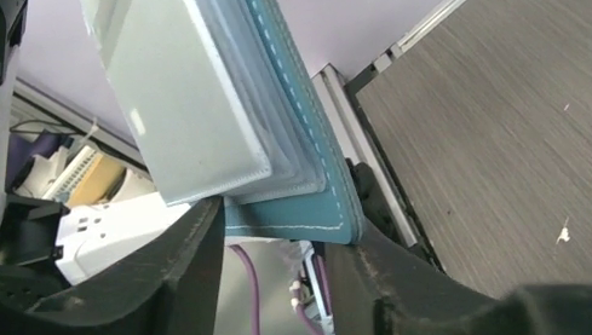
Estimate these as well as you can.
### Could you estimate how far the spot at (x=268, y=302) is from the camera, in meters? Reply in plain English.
Somewhere near 0.606 meters.

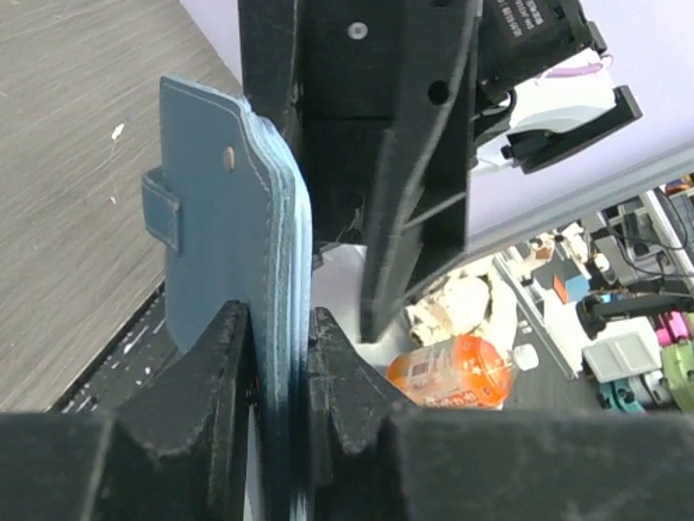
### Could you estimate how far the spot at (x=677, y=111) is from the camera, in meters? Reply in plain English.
Somewhere near 0.794 meters.

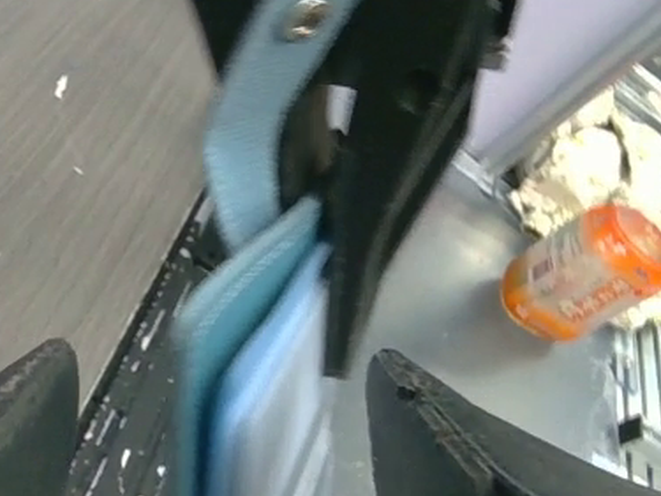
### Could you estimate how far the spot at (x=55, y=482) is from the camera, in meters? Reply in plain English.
Somewhere near 0.120 meters.

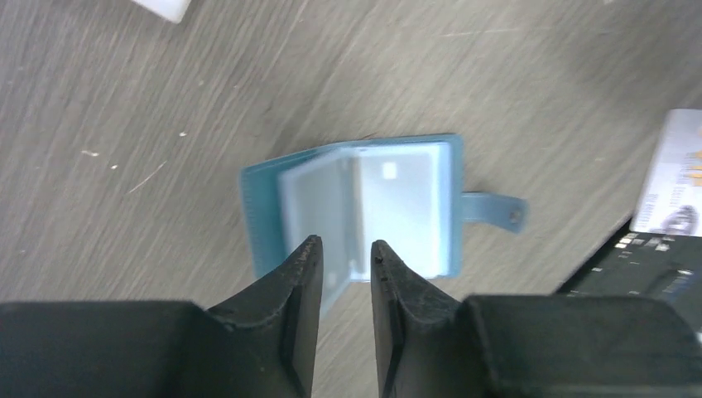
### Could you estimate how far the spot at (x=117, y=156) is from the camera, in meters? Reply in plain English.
Somewhere near 0.242 meters.

